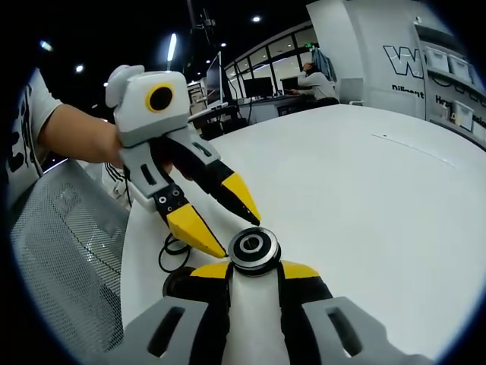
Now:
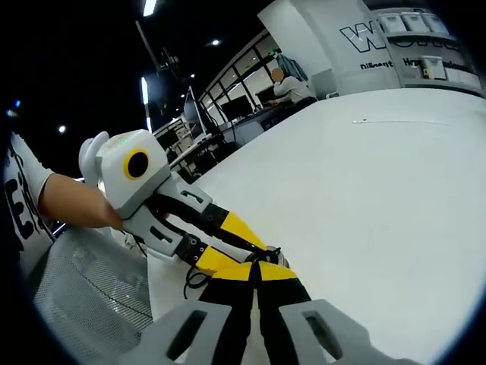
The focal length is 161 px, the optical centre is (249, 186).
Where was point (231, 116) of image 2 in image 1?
[250, 94]
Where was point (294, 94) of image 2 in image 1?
[318, 90]
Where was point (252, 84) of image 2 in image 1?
[279, 69]
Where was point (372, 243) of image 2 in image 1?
[369, 256]
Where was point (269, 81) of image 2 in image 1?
[298, 71]
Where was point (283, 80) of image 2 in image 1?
[311, 74]
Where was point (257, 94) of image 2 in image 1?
[281, 80]
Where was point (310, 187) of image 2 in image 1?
[319, 181]
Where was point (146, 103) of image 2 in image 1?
[169, 59]
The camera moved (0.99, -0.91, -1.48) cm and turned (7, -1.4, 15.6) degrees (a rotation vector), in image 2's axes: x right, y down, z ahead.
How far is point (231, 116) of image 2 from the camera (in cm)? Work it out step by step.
Match in image 1: (250, 94)
Lens distortion: too large to triangulate
Depth by eye ≈ 248.6 cm
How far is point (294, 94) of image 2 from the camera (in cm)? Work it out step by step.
Match in image 1: (318, 90)
Lens distortion: too large to triangulate
Depth by eye ≈ 175.1 cm
